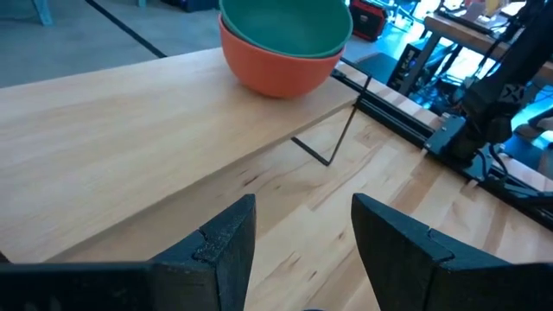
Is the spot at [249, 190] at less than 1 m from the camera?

yes

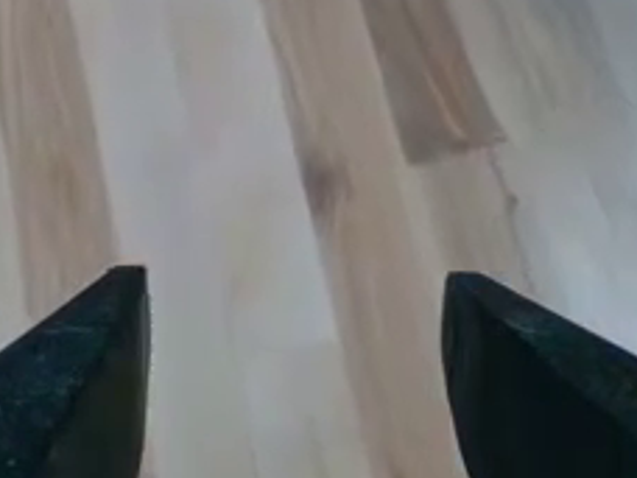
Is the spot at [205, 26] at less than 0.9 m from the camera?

yes

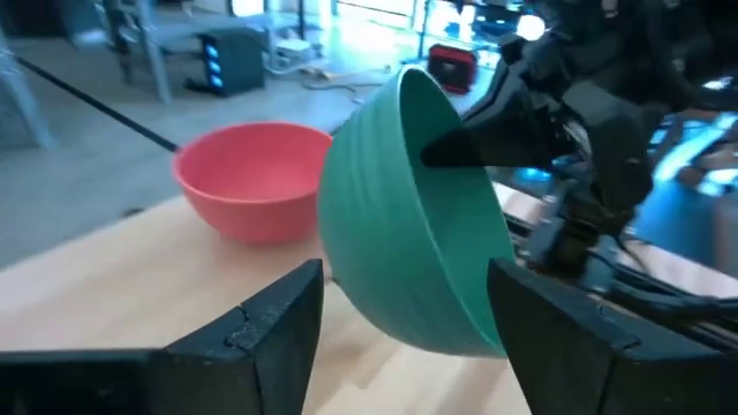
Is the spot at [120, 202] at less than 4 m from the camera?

yes

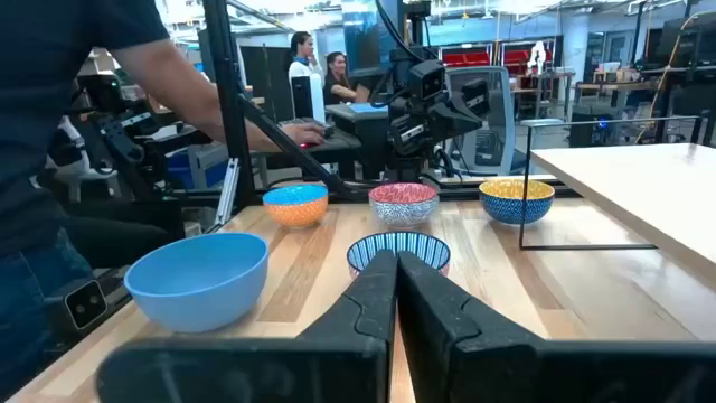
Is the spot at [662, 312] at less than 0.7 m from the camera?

yes

